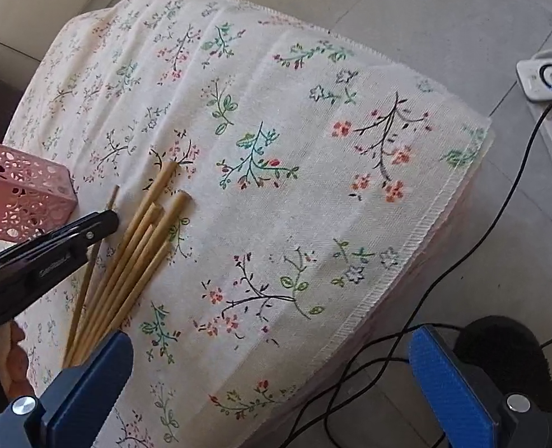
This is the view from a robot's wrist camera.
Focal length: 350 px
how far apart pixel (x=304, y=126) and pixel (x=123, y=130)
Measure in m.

0.185

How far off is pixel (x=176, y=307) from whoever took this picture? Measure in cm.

21.3

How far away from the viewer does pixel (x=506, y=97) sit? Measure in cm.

36.6

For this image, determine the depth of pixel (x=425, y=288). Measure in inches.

15.3

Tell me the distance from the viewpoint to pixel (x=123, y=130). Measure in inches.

11.3

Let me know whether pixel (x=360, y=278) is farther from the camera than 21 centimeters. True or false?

false

